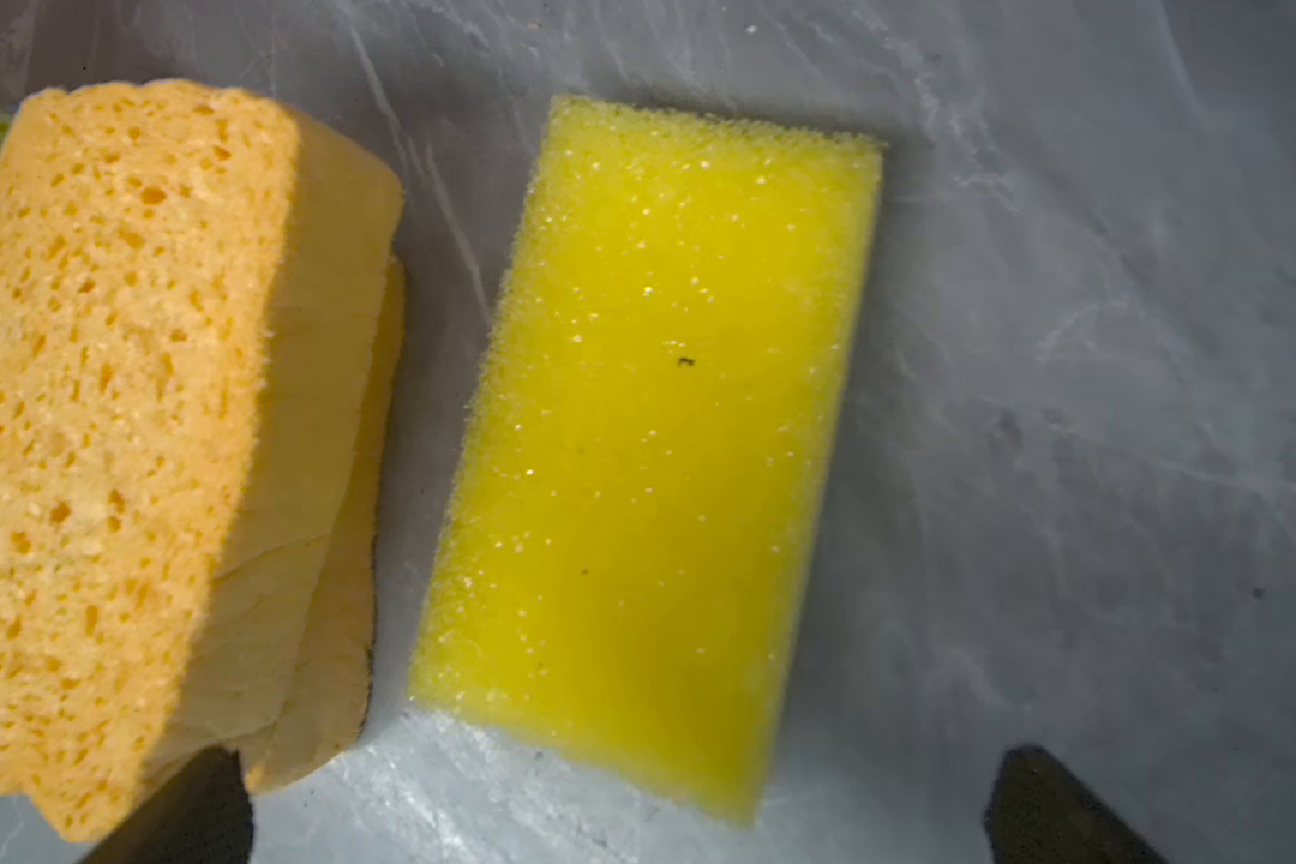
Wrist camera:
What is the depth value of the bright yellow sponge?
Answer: about 14.5 cm
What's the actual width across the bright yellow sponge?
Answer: about 6.7 cm
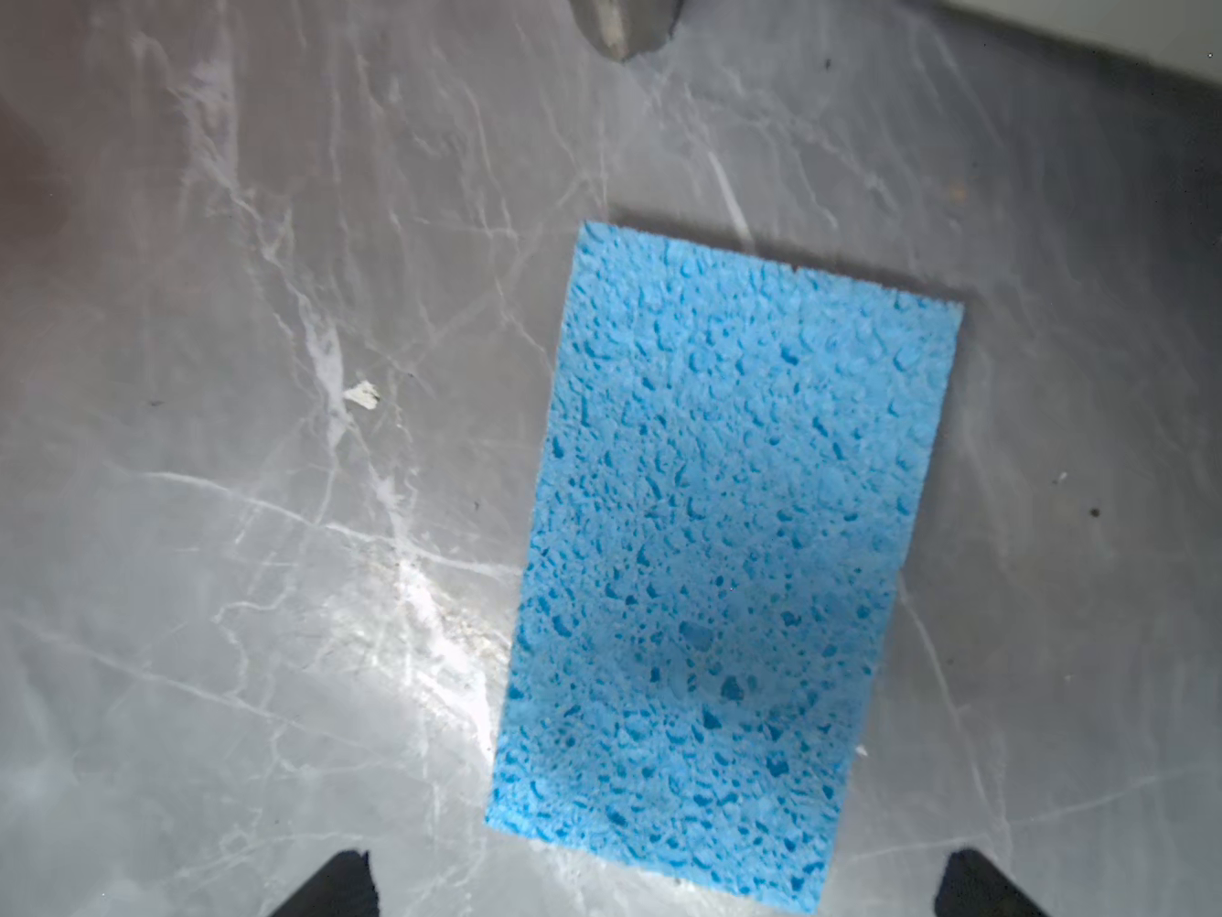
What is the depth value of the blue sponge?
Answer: about 12.0 cm
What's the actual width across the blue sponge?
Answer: about 7.3 cm
